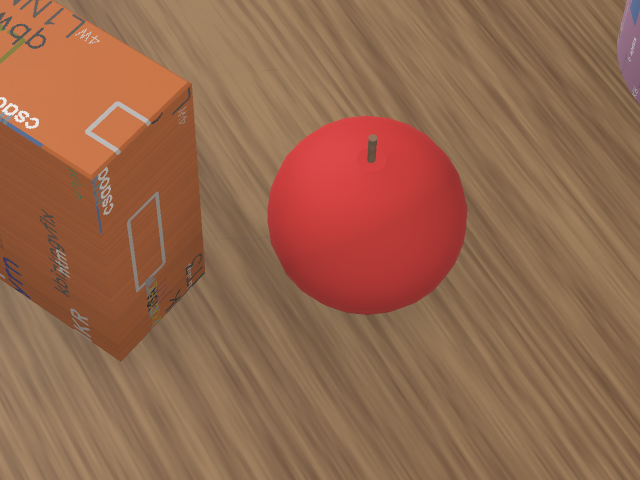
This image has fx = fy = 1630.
the surface at [385, 476]/the surface at [138, 44] closer to camera: The surface at [385, 476].
nearer the camera, the surface at [35, 91] or the surface at [106, 19]: The surface at [35, 91].
camera depth of the surface at [292, 194]: 47.4 cm.
depth to the surface at [41, 1]: 45.2 cm.
camera range to the surface at [93, 339]: 49.5 cm.
